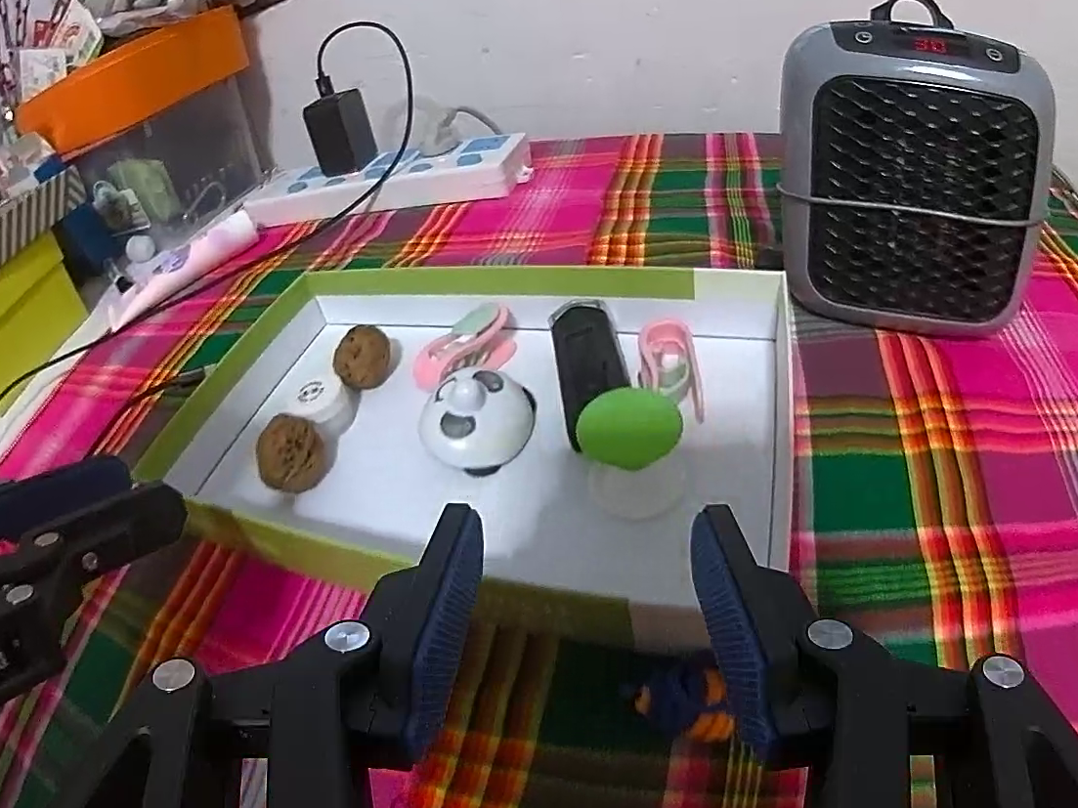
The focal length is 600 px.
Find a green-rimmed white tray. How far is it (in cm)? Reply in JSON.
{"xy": [489, 278], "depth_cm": 26.6}
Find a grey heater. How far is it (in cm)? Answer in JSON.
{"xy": [917, 193], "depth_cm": 19.8}
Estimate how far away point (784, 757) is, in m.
0.064
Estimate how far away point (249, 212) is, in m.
0.458
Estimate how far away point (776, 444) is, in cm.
20.2
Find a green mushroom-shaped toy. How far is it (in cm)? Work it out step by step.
Pixel: (631, 425)
Endpoints: (627, 387), (634, 519)
Span in pixels = sqrt((634 - 627)^2 + (519 - 387)^2) = 132 px
Physical span ≈ 4.4 cm
Distance from the camera = focal length * physical span / span in pixels = 600 * 4.4 / 132 = 20.0 cm
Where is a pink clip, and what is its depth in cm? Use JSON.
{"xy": [669, 348], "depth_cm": 23.5}
